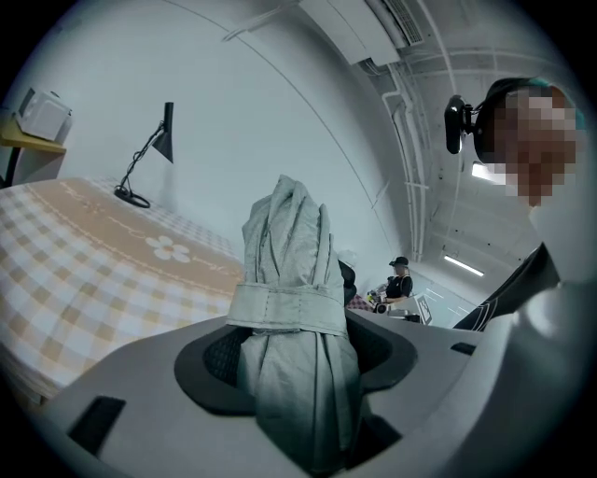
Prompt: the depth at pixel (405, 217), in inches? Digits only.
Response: 114.3

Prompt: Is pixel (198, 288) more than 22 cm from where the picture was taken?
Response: Yes

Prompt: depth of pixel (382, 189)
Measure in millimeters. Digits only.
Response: 2005

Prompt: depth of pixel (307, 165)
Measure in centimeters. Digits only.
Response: 121.4

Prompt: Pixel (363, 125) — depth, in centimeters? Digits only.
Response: 138.8

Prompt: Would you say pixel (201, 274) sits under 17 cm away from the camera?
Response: No

